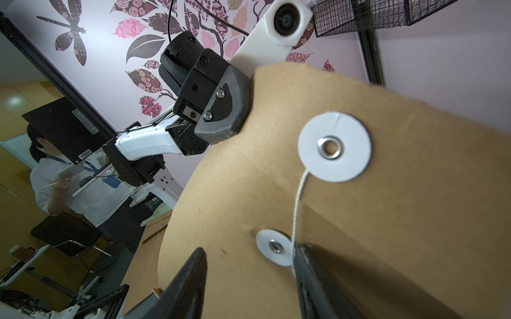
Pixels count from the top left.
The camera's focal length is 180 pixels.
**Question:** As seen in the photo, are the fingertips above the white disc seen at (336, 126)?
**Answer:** No.

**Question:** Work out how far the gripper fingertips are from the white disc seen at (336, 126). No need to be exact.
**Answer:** 7 cm from the fingertips.

